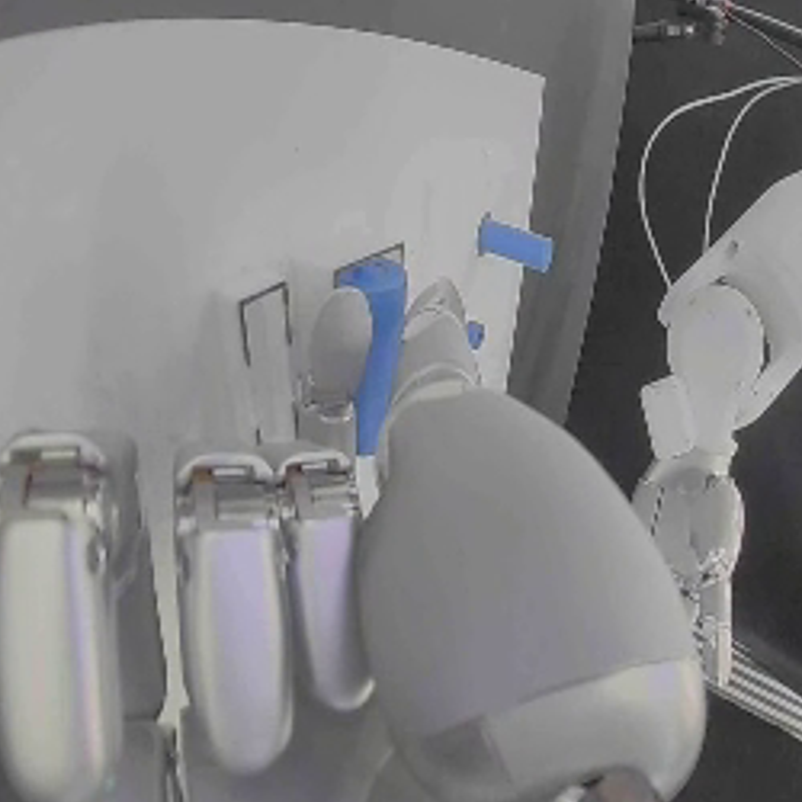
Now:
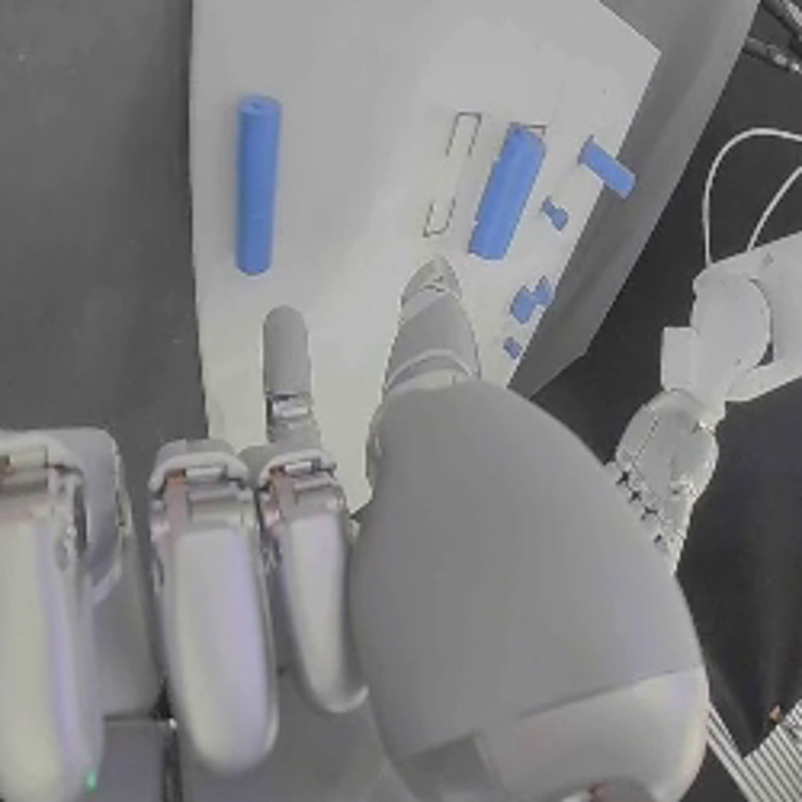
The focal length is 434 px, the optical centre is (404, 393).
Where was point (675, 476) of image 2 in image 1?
[701, 555]
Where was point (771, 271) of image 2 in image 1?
[740, 259]
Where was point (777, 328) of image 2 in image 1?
[769, 321]
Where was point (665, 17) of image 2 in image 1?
[539, 35]
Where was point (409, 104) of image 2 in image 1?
[157, 329]
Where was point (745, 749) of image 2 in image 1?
out of view
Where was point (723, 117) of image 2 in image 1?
[634, 119]
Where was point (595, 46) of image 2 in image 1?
[451, 106]
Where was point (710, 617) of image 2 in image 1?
[776, 622]
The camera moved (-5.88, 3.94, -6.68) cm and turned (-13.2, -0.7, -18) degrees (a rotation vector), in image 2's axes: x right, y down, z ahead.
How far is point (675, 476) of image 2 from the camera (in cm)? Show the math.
Match in image 1: (701, 555)
Lens distortion: too large to triangulate
Depth ~ 34.5 cm
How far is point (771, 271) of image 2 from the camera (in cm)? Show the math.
Match in image 1: (740, 259)
Lens distortion: too large to triangulate
Depth ~ 32.1 cm
